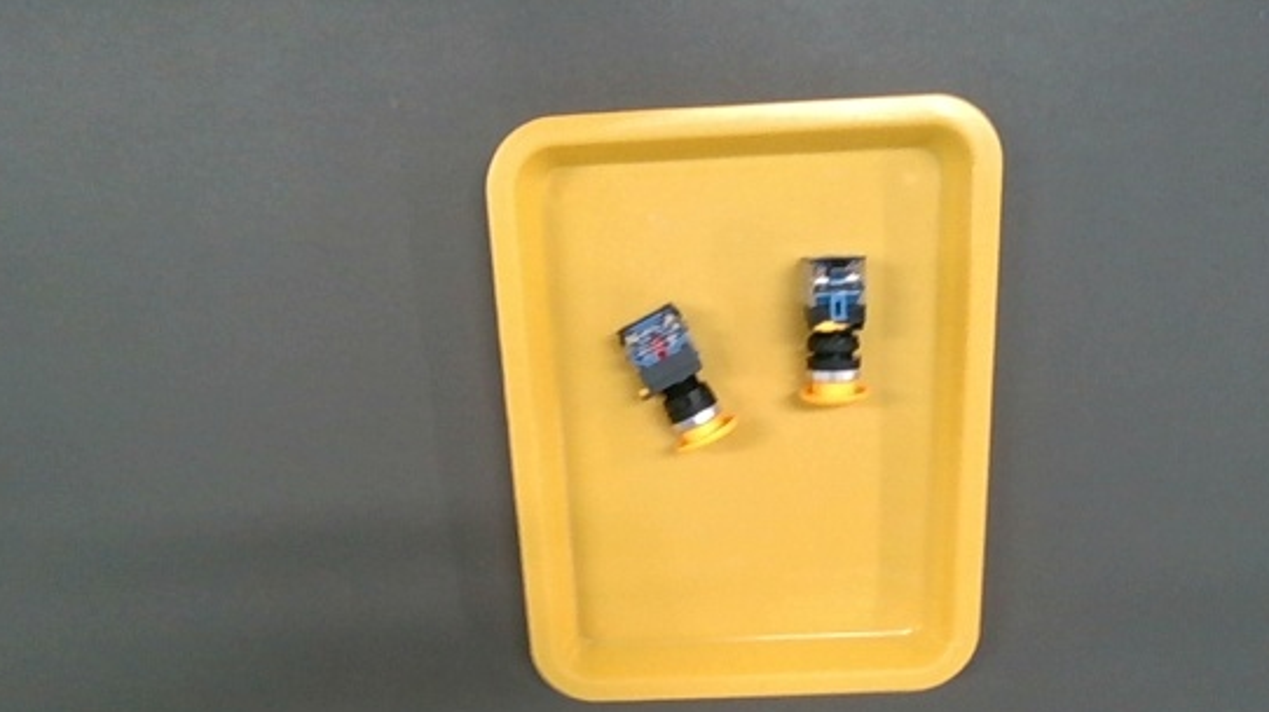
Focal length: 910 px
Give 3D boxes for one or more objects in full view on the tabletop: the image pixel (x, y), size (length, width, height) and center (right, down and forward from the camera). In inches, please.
yellow plastic tray: [804, 551], [13.0, 10.4, 1.2], [2.5, 1.5, 20.2] in

